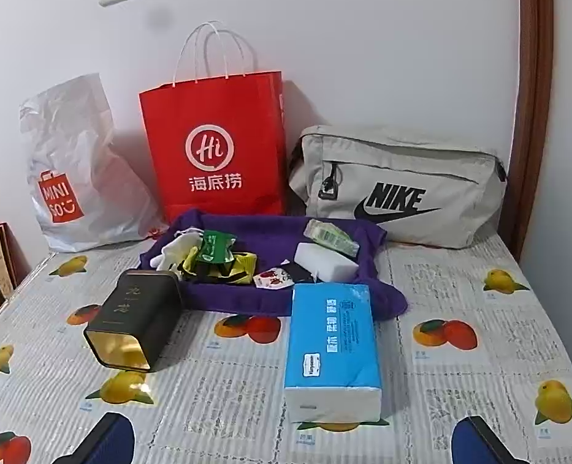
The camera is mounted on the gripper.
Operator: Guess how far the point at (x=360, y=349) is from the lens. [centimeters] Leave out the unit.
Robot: 33.5
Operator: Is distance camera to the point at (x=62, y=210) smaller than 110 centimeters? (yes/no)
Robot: Yes
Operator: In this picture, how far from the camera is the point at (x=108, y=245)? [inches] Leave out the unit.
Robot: 26.9
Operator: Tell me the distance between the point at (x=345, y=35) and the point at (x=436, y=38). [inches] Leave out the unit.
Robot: 6.9
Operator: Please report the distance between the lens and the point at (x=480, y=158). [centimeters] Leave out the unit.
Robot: 57.8
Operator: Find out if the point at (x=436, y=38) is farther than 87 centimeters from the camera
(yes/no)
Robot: No
